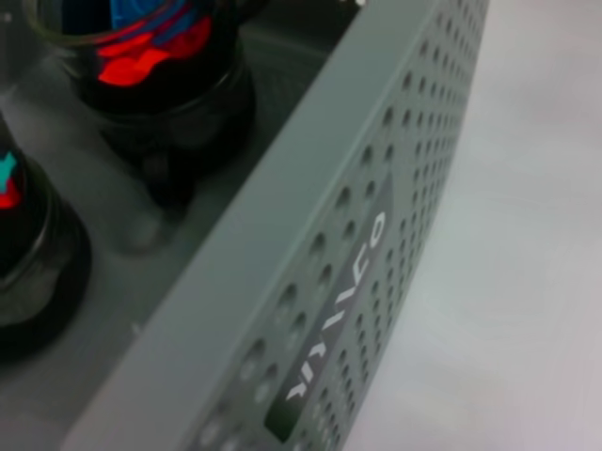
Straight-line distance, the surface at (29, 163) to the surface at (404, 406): 16 centimetres.
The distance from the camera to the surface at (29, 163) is 20 centimetres.
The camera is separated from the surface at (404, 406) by 20 centimetres.
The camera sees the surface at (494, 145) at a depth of 26 centimetres.
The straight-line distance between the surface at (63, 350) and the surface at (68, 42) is 12 centimetres.
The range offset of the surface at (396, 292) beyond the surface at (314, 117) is 11 centimetres.
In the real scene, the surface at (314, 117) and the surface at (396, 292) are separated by 12 centimetres, point to point.
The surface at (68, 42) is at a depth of 20 centimetres.
